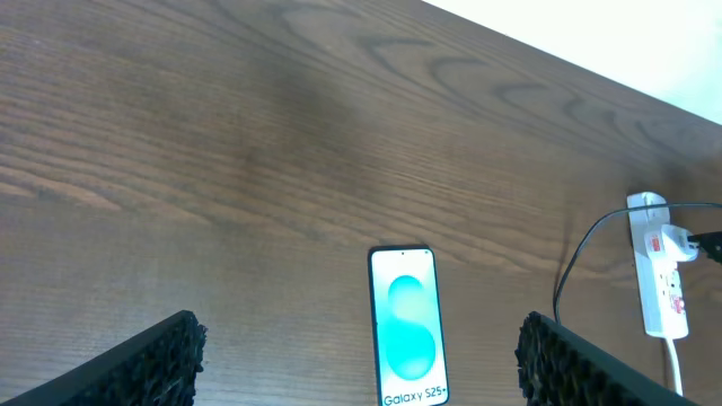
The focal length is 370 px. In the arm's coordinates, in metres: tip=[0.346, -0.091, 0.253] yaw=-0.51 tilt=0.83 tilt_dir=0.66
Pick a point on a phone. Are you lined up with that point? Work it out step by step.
Phone: pixel (412, 379)
Spot straight below the gripper: (249, 317)
Offset right in the image ≈ 0.158 m
Offset up in the image ≈ -0.058 m
Image right, in the arm's axes = (cos(yaw), sin(yaw)) = (cos(-0.51), sin(-0.51)) = (0.873, -0.488)
Image up, in the arm's axes = (-sin(yaw), cos(yaw)) = (0.488, 0.873)
Move = offset right × image right + offset up × image up = 0.158 × (0.873, -0.488) + (-0.058) × (0.488, 0.873) = (0.110, -0.128) m
Goal = tip + move = (0.346, -0.091) + (0.110, -0.128) = (0.456, -0.219) m
Length of the move = √(0.110² + (-0.128)²) = 0.169 m
Lined up (within 0.02 m)? 0.169 ≥ 0.02, so no
